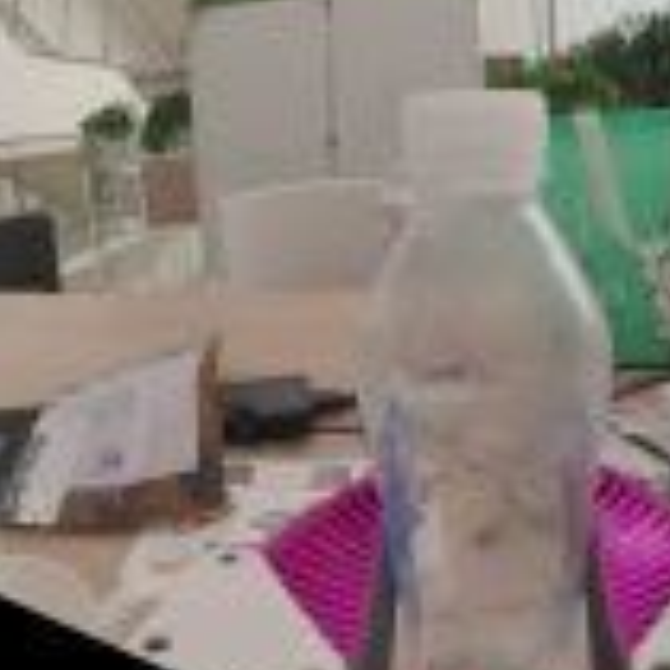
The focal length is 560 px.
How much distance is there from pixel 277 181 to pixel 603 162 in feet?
8.37

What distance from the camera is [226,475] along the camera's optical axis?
0.43 m

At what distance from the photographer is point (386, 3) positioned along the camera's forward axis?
2.47 m

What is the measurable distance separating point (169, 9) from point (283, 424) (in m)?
7.07

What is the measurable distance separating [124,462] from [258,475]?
11.2cm

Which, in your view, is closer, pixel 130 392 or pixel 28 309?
pixel 130 392

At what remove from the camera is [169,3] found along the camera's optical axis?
19.127ft

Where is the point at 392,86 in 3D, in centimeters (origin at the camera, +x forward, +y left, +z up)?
(260.1, -24.7, 124.0)

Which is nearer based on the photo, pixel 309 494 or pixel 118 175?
pixel 309 494

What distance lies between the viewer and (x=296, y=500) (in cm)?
39.1

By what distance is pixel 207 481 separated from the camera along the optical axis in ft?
1.28

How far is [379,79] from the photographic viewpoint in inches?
102.38

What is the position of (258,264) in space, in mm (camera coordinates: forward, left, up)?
(994, 140, 121)

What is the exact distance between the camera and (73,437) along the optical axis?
46.4cm

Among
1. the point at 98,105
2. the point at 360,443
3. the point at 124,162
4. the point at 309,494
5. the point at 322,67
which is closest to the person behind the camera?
the point at 309,494

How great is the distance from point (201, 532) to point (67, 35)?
5.51 metres

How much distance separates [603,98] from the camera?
260.0 cm

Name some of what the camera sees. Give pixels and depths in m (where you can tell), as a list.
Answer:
- green tote bag [654, 213]: 0.442 m
- clear plastic water bottle [488, 417]
- cluttered wooden table [28, 341]: 0.773 m
